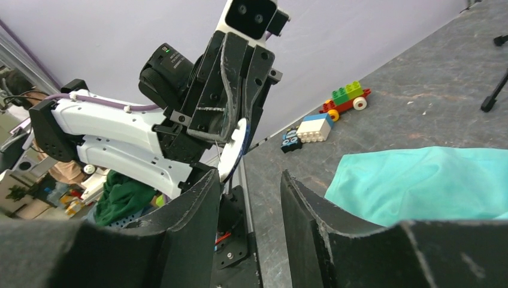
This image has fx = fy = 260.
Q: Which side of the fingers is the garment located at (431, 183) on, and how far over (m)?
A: 0.230 m to the right
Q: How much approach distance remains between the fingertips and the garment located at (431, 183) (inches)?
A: 3.5 in
